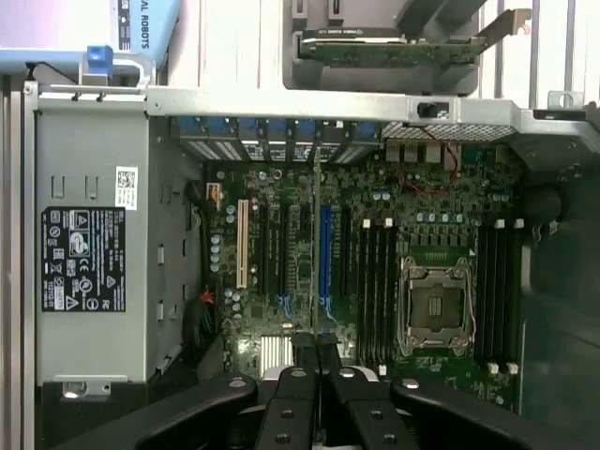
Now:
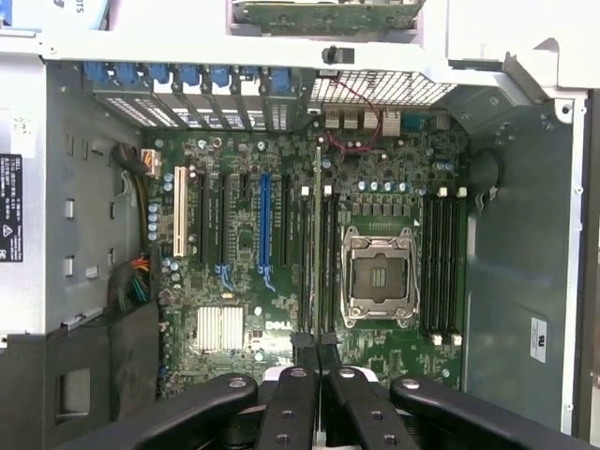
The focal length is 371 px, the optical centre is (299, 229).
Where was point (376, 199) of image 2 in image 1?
[432, 229]
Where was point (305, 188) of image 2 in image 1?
[366, 221]
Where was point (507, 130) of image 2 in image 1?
[575, 170]
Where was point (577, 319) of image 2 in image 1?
out of view
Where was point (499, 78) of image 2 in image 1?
[582, 127]
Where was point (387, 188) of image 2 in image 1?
[444, 220]
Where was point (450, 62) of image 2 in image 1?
[535, 112]
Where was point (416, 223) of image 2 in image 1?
[472, 253]
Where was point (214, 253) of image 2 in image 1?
[274, 283]
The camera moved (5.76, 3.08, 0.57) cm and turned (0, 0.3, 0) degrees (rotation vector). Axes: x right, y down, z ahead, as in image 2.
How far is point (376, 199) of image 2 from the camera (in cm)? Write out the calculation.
Same point in image 1: (432, 229)
Lens distortion: small
Without the rotation = (432, 229) rotated by (0, -0.3, 0) degrees = (430, 229)
Parallax in x = 430 - 376 = 54 px
Pixels from centre = 430 - 299 = 131 px
Depth = (focal length × move right - pixels from centre × move ahead) / parallax = (371 × 5.76 - 131 × 0.57) / 54 = (2136.96 - 74.67) / 54 = 2062.29 / 54 = 38.2 cm
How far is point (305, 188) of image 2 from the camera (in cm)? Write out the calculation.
Same point in image 1: (366, 221)
Lens distortion: small
Without the rotation = (366, 221) rotated by (0, -0.3, 0) degrees = (364, 221)
Parallax in x = 364 - 305 = 59 px
Pixels from centre = 364 - 299 = 65 px
Depth = (focal length × move right - pixels from centre × move ahead) / parallax = (371 × 5.76 - 65 × 0.57) / 59 = (2136.96 - 37.05) / 59 = 2099.91 / 59 = 35.6 cm
